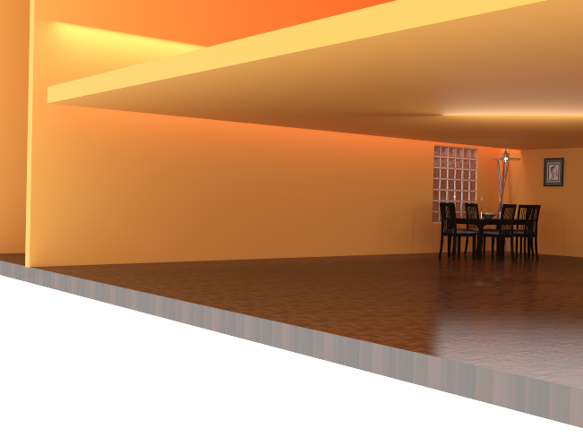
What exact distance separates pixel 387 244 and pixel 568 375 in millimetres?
8262

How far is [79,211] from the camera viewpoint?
8.96 meters

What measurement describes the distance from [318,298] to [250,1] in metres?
5.24

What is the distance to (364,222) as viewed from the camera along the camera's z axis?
11.6 meters

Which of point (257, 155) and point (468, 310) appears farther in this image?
point (257, 155)

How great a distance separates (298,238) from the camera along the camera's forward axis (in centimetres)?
1086

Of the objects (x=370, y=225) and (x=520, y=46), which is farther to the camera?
(x=370, y=225)

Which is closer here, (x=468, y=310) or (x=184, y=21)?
(x=468, y=310)

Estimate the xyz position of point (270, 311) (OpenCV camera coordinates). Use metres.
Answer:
(-0.14, 0.65, 5.60)

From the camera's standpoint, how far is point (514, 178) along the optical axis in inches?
521

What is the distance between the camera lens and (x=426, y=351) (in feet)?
13.7

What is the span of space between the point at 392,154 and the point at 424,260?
188 cm

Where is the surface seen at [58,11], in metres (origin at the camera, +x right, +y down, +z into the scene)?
(-2.52, -2.25, 8.74)

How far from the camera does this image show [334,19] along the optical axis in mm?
4687

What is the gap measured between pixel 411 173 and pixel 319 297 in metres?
6.11

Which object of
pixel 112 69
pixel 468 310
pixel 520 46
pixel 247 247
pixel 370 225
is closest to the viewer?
pixel 520 46

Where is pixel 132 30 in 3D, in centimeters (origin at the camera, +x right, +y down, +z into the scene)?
(-183, -217, 928)

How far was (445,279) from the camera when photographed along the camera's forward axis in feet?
26.7

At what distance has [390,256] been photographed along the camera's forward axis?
37.5 ft

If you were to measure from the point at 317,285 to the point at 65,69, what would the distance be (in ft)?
12.5

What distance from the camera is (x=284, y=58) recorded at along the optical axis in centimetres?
523

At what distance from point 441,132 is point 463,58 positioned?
17.3 feet

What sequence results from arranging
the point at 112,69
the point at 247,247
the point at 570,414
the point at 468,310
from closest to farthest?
the point at 570,414
the point at 468,310
the point at 112,69
the point at 247,247
